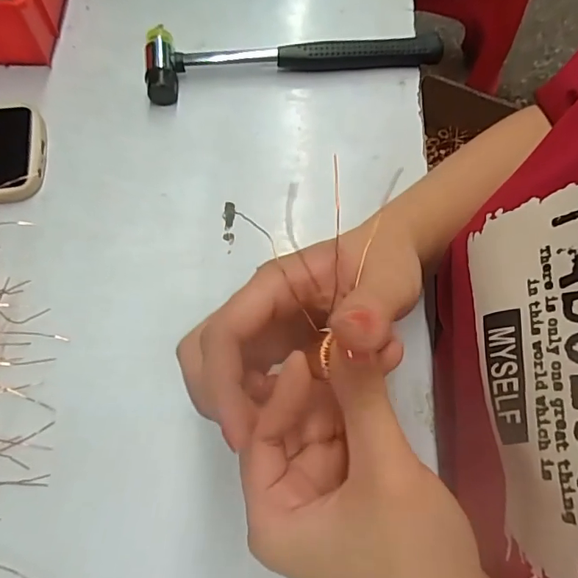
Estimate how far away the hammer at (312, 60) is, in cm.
39.0
